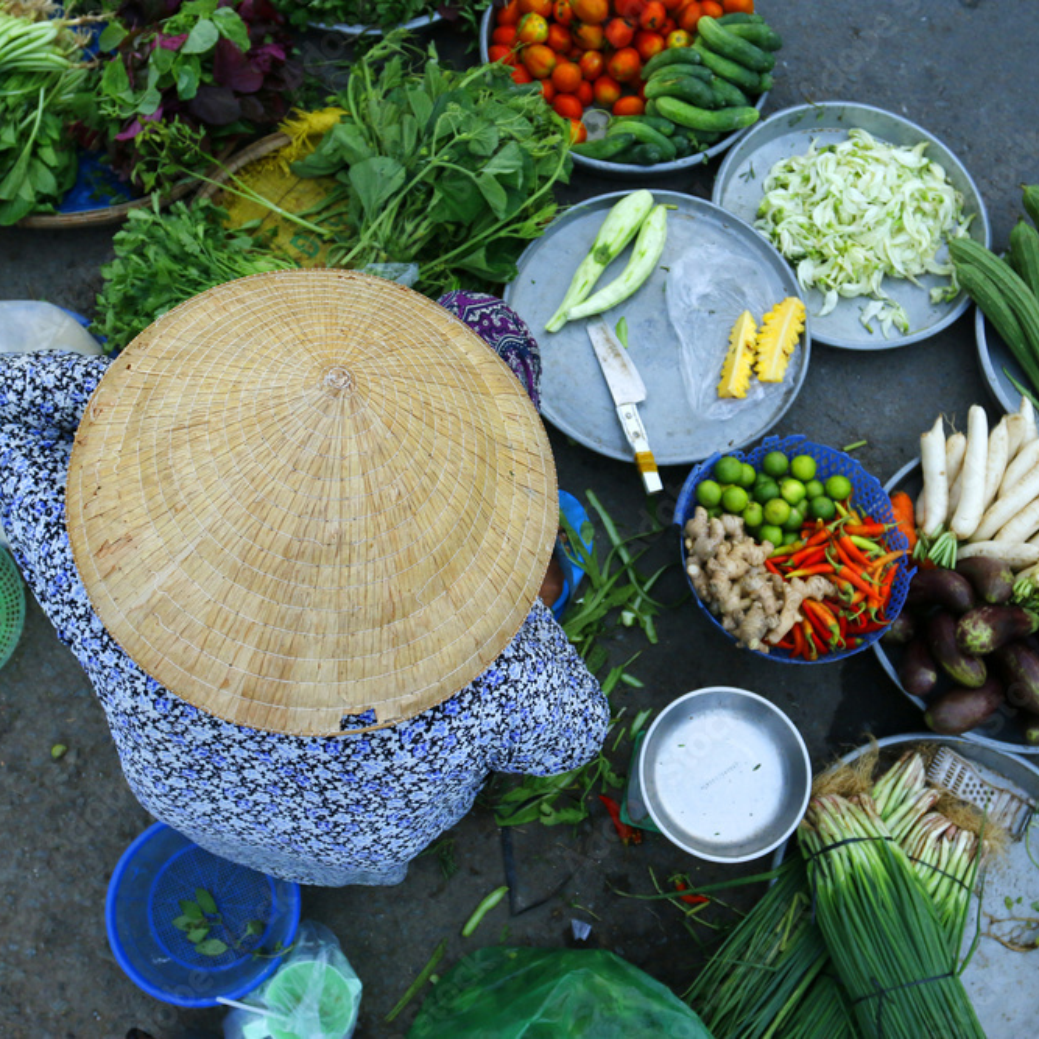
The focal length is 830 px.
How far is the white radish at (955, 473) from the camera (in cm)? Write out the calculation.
Edges: (954, 432), (954, 514)
Physical size ≈ 26.2 cm
Size in the image = 514 - 432 = 82 px
Distance from the camera = focal length × physical size / size in the image = 830 × 26.2 / 82 = 265.2 cm
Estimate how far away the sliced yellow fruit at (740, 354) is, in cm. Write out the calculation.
Edges: (746, 309), (726, 397)
Physical size ≈ 30.5 cm
Size in the image = √((746 - 726)² + (397 - 309)²) = 90 px
Distance from the camera = focal length × physical size / size in the image = 830 × 30.5 / 90 = 281.3 cm
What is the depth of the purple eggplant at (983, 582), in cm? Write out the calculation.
Edges: (955, 570), (1012, 570)
Physical size ≈ 16.8 cm
Size in the image = 1012 - 955 = 57 px
Distance from the camera = focal length × physical size / size in the image = 830 × 16.8 / 57 = 244.6 cm
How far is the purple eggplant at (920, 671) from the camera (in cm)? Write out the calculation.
Edges: (917, 637), (917, 697)
Physical size ≈ 18.4 cm
Size in the image = 697 - 637 = 60 px
Distance from the camera = focal length × physical size / size in the image = 830 × 18.4 / 60 = 254.5 cm
